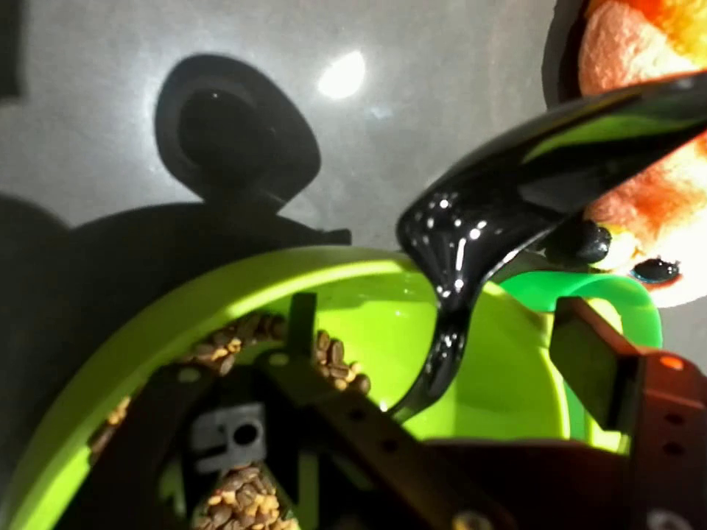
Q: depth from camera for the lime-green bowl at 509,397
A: 20.8 centimetres
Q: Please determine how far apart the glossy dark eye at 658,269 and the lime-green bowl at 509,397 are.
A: 11.4 centimetres
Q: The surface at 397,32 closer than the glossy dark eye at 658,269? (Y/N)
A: Y
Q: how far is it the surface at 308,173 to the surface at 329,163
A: 1.0 centimetres
